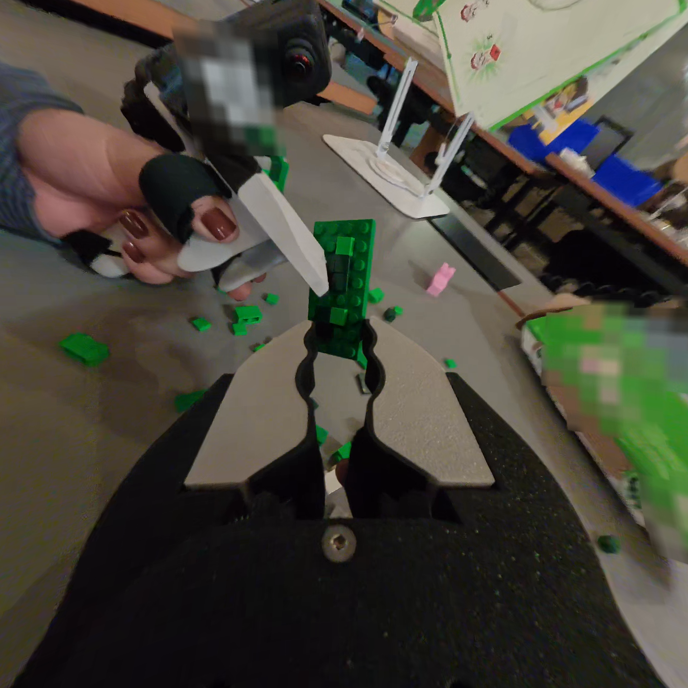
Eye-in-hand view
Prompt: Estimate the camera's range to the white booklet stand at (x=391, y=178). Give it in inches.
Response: It's 19.3 inches away.

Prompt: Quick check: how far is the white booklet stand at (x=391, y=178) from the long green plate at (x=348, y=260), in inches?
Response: approx 17.2 inches

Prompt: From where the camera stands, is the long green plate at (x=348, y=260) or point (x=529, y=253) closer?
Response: Looks like the long green plate at (x=348, y=260).

